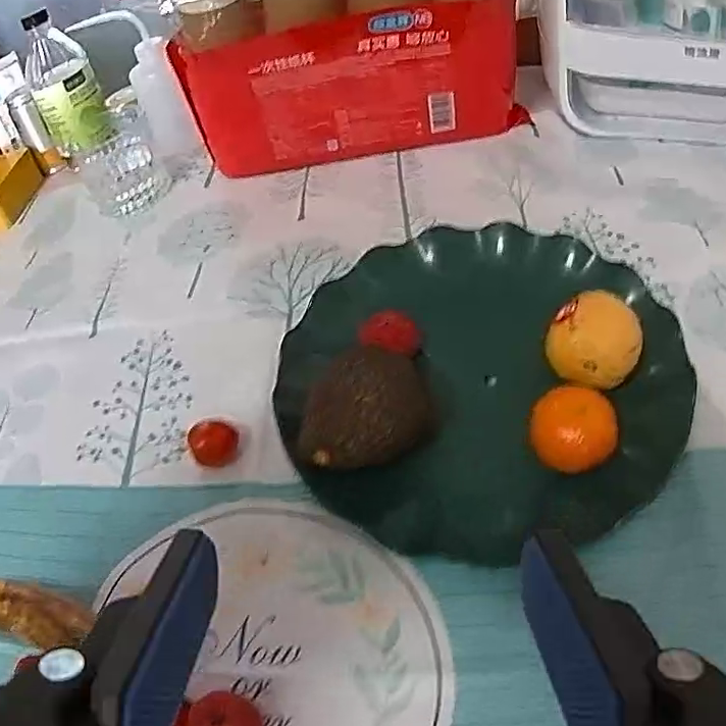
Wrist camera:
(1) Suppose a robot must pull the orange at column 572, row 419, not push it, so it lines up with the image centre. Which side of the orange at column 572, row 419 should the gripper hold, right or left?
1. left
2. right
Solution: 1. left
(2) Which direction, left or right as seen in the image, should the orange at column 572, row 419 be nudged to get it farther from the avocado?
1. left
2. right
Solution: 2. right
(3) To put the yellow fruit at column 595, row 336 on the opposite side of the avocado in the camera's view, should it be moved left or right?
1. left
2. right
Solution: 1. left
(4) To look directly at the yellow fruit at column 595, row 336, should a person sharing the camera's viewpoint turn right or left?
1. left
2. right
Solution: 2. right
